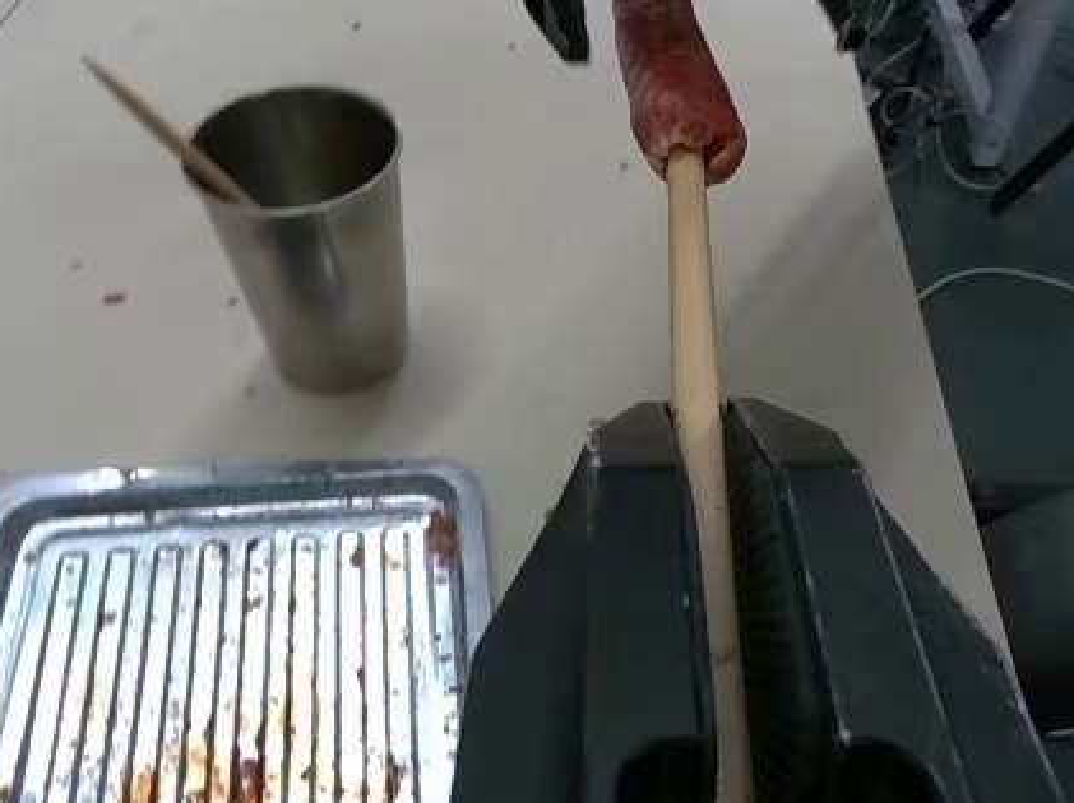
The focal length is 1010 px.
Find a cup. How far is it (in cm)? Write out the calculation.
Pixel: (317, 258)
Edge pixels: (290, 90), (303, 386)
Span in the image = sqrt((303 - 290)^2 + (386 - 90)^2) = 296 px
Real span: about 9.0 cm
Distance = focal length * real span / span in the image = 1010 * 9.0 / 296 = 30.7 cm
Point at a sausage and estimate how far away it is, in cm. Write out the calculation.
Pixel: (682, 105)
Edge pixels: (626, 86), (709, 53)
Span in the image = sqrt((709 - 626)^2 + (86 - 53)^2) = 89 px
Real span: about 1.2 cm
Distance = focal length * real span / span in the image = 1010 * 1.2 / 89 = 13.6 cm
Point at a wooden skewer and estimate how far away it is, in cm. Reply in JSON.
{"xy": [177, 144], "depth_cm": 26.9}
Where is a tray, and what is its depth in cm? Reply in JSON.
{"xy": [182, 748], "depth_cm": 24.5}
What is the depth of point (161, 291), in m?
0.351
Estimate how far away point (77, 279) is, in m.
0.354
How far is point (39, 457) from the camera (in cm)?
29.8
